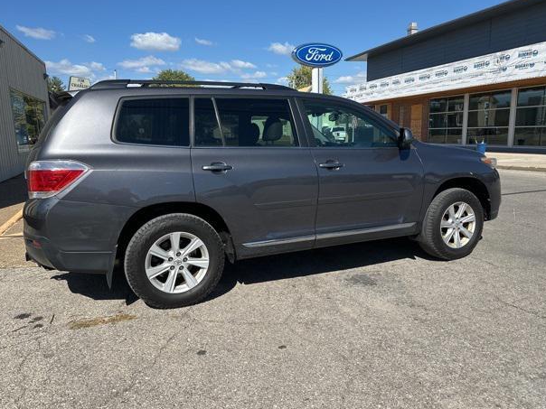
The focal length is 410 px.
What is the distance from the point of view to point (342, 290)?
12.8 ft

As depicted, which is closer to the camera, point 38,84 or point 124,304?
point 124,304

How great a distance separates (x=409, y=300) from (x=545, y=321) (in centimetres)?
100

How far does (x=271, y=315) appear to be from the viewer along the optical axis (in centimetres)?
341

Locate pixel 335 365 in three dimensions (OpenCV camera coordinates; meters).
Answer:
(0.41, 1.05, 2.70)

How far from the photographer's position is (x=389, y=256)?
191 inches

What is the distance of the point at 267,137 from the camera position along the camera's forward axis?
3855 millimetres

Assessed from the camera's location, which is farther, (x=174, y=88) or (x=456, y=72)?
(x=456, y=72)

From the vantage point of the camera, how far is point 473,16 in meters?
24.2

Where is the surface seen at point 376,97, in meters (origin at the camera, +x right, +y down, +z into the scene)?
(7.04, -7.26, 28.34)

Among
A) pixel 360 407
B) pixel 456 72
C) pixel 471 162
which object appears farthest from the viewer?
pixel 456 72

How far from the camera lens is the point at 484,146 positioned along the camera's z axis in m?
18.2

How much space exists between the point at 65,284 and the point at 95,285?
1.01ft

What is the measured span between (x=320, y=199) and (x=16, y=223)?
5403 mm

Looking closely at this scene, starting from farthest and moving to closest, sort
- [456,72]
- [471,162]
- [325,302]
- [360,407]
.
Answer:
[456,72]
[471,162]
[325,302]
[360,407]

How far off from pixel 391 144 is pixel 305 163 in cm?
111

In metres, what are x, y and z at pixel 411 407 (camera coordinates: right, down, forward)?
(0.77, 1.13, 2.30)

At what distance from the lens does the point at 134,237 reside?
3359 mm

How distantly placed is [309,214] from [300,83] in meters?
63.9

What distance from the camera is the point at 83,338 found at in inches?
121

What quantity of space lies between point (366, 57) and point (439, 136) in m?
11.5

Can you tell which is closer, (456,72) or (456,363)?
(456,363)

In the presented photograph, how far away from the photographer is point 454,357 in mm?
2763
